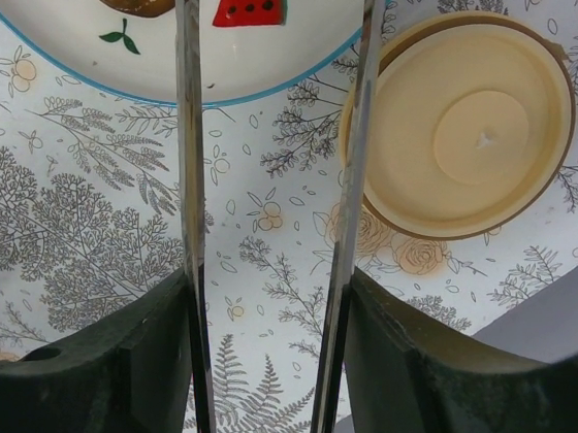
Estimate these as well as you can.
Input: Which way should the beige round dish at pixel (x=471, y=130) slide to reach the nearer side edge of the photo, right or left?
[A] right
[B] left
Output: A
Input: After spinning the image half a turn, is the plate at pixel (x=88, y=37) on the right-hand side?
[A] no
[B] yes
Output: B
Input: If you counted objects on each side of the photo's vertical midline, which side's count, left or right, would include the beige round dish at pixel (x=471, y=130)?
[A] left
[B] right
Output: B
